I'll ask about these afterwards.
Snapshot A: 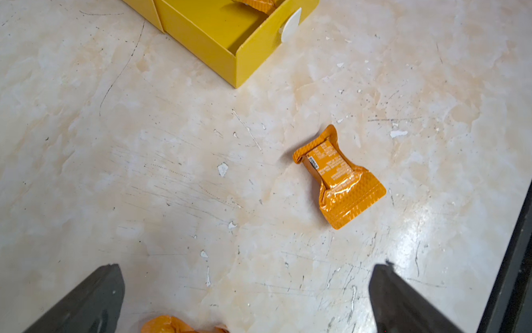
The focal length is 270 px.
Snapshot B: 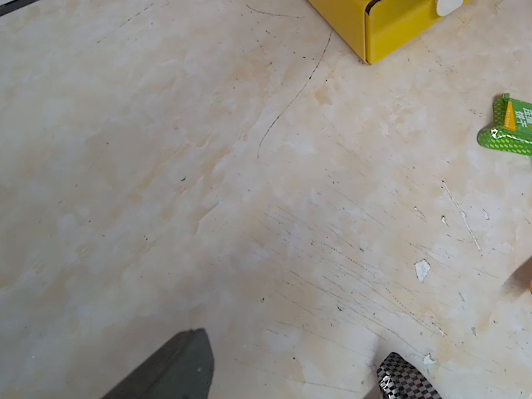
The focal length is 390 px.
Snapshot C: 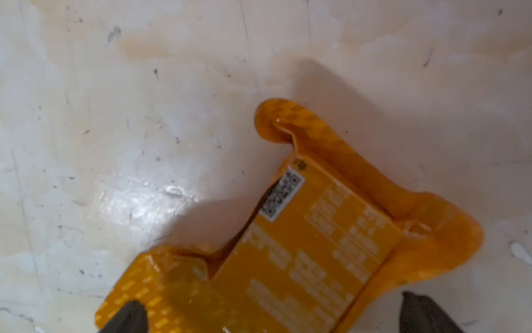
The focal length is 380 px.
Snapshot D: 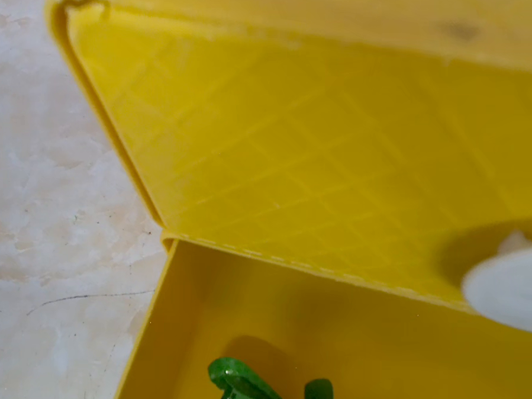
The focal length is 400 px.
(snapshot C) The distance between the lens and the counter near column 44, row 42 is 111 mm.
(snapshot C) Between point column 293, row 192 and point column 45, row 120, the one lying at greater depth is point column 45, row 120.
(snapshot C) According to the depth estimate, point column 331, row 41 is 101 mm from the camera.
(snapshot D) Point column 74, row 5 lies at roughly 61 mm from the camera.
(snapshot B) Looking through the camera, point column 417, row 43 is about 345 mm away.
